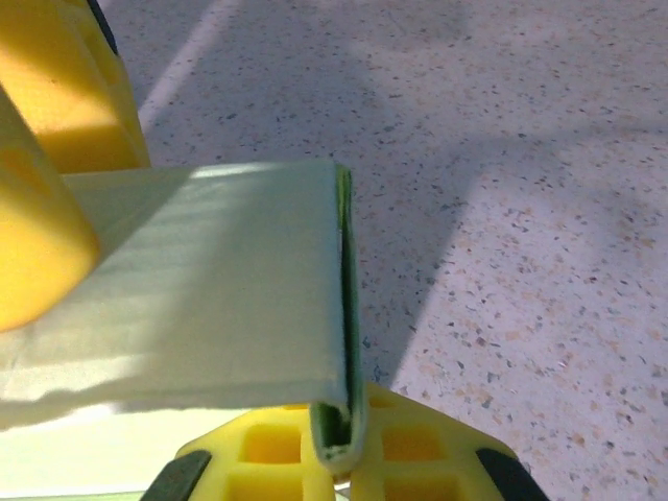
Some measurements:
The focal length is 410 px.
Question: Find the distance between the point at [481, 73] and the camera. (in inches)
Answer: 8.5

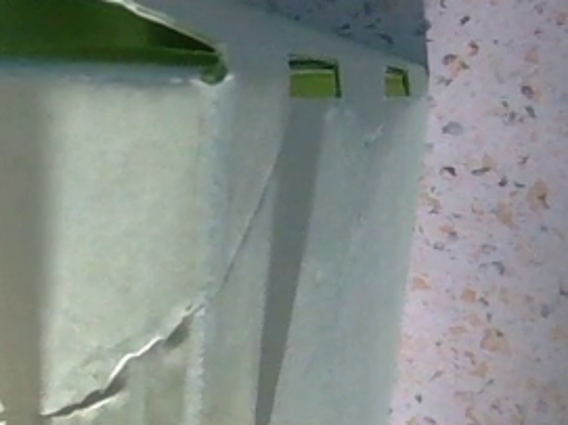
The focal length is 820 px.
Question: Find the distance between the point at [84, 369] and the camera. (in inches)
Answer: 3.3

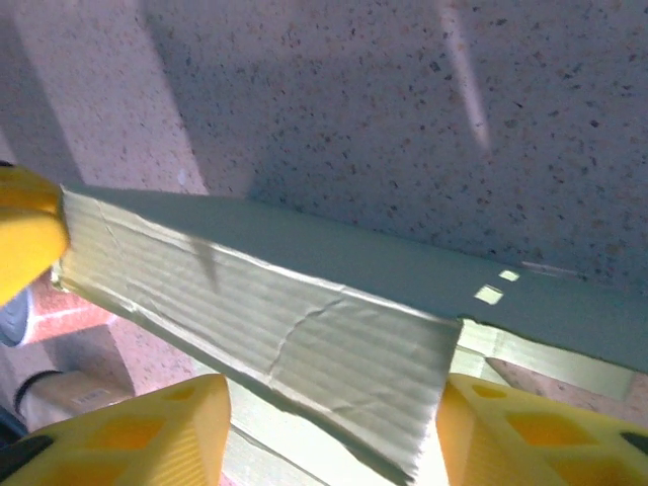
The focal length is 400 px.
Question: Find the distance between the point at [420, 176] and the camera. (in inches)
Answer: 6.9

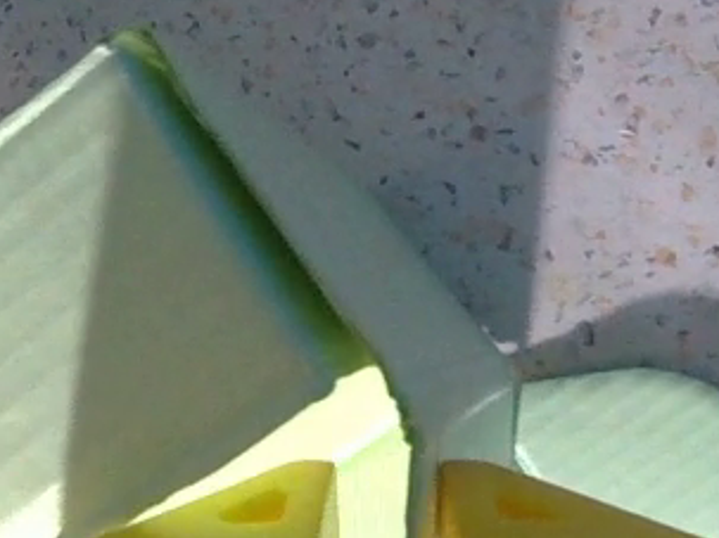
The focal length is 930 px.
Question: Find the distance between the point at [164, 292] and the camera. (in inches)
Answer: 3.0

